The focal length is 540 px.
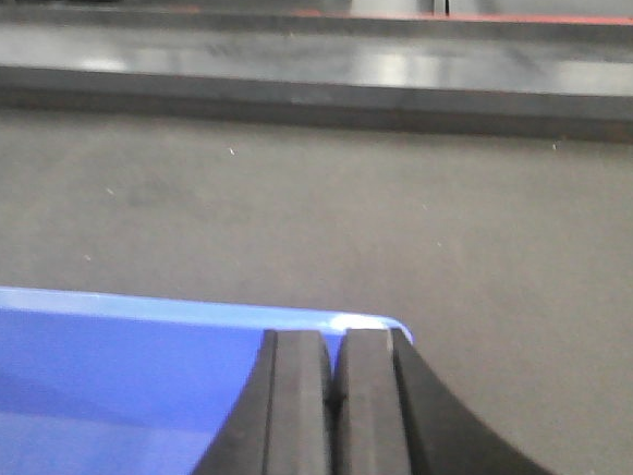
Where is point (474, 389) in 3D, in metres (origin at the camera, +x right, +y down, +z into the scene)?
(0.142, 0.136, 0.490)

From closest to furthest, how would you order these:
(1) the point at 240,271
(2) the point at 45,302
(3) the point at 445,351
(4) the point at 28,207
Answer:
(2) the point at 45,302 < (3) the point at 445,351 < (1) the point at 240,271 < (4) the point at 28,207

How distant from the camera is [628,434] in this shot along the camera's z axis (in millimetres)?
435

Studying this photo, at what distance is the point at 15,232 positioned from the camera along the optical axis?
26.69 inches

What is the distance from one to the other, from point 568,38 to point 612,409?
70.4 cm

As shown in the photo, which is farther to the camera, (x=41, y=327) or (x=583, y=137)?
(x=583, y=137)

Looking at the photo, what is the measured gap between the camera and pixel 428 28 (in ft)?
3.174

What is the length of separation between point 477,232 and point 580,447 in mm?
270

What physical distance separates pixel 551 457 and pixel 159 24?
0.959 meters

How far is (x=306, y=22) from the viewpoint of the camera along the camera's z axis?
96.6cm

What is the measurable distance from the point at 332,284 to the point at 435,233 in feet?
0.481

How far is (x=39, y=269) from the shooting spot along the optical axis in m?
0.622

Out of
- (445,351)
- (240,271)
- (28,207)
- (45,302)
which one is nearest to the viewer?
(45,302)

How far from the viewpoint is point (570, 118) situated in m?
0.772

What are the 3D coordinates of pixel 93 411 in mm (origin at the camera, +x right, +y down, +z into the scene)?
(-168, 131, 418)

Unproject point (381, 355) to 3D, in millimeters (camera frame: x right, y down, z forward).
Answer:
(12, 22, 99)

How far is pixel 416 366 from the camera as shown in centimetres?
9.6

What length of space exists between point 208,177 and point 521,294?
1.461 feet

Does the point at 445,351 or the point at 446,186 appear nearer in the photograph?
the point at 445,351

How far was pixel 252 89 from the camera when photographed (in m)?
0.818

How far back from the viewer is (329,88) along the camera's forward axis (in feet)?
2.637

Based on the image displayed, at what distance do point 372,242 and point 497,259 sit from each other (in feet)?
0.469

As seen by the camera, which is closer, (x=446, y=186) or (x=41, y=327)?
(x=41, y=327)
